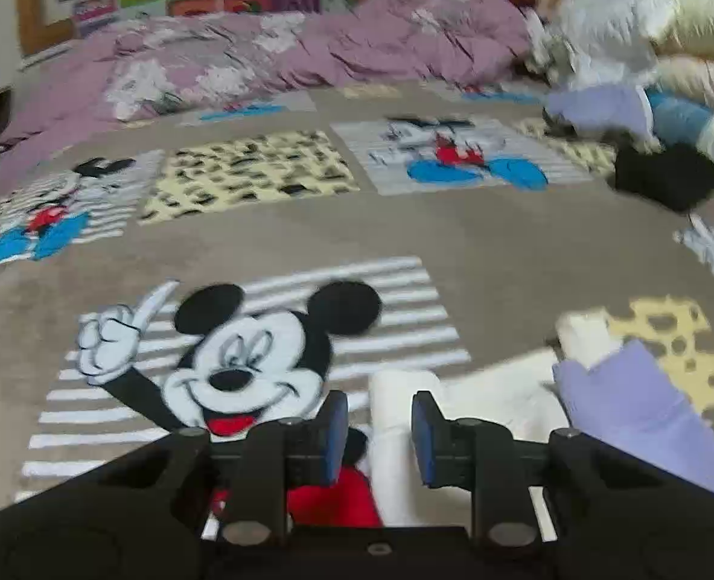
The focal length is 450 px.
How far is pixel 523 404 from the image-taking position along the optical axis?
0.234 meters

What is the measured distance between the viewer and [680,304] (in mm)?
313

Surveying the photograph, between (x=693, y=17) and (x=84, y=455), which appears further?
(x=693, y=17)

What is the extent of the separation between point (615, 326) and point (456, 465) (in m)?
0.272

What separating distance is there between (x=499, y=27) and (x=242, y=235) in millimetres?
1099

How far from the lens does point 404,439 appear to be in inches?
7.91

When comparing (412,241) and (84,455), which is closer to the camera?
(84,455)

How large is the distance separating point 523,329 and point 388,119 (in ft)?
1.923

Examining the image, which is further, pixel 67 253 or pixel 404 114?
pixel 404 114

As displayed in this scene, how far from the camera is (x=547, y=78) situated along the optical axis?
1.114 metres

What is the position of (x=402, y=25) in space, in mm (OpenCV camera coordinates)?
(126, -791, 1172)

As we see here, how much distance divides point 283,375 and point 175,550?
223mm

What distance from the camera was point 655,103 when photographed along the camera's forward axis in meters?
0.681

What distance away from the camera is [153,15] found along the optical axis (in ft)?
3.783

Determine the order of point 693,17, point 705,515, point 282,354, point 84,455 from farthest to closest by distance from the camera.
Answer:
point 693,17
point 282,354
point 84,455
point 705,515

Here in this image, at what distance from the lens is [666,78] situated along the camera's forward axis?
25.83 inches

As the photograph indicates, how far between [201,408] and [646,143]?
76.1 centimetres

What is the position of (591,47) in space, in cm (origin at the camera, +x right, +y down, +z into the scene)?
(54.2, -57.4, 84.1)

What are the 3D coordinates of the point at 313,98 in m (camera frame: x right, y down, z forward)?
(-0.104, -0.441, 0.971)

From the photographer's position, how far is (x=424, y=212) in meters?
0.458

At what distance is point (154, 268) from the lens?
1.305ft

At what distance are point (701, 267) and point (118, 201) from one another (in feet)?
2.326

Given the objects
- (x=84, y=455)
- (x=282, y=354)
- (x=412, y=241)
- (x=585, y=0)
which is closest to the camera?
(x=84, y=455)
